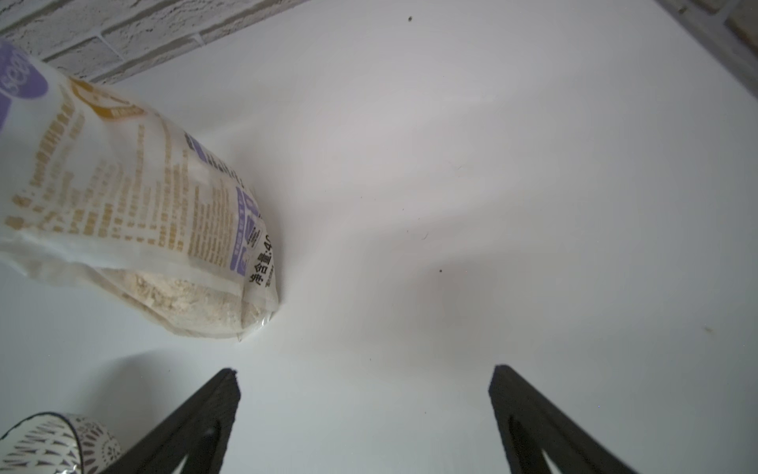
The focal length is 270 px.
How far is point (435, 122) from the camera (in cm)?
27.1
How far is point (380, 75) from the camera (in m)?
0.321
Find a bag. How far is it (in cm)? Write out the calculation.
Location: (127, 213)
Opposite edges: (88, 283), (164, 117)
Apparent span = sqrt((164 - 88)**2 + (283 - 117)**2) = 183 px
Real span ~ 10.2 cm
Distance = focal length * real span / apparent span = 270 * 10.2 / 183 = 15.0 cm
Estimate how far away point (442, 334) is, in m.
0.198
